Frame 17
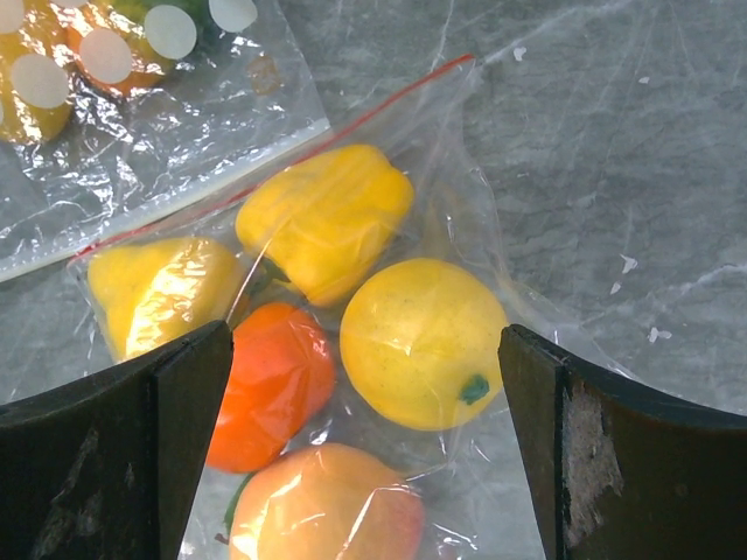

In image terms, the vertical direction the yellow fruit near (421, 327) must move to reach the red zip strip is up.
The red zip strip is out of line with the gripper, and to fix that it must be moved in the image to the left.
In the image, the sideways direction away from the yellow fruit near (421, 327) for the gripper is left.
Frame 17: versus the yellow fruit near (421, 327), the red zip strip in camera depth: farther
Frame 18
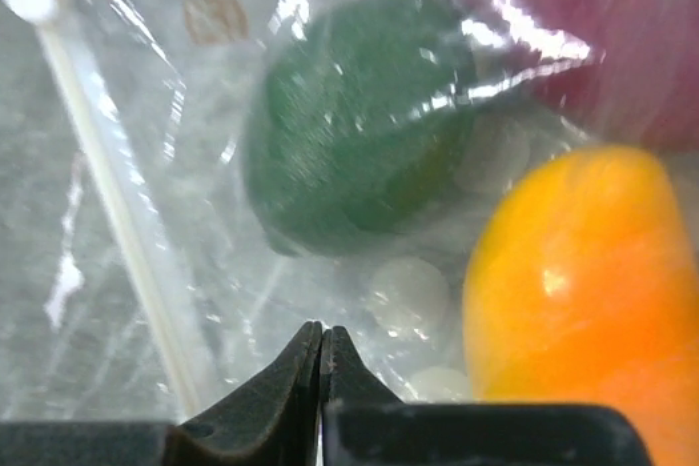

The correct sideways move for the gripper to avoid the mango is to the left.
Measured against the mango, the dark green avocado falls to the left in the image.
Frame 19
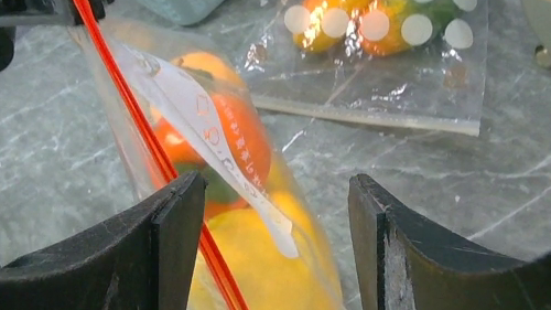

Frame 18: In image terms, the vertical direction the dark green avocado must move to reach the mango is down.
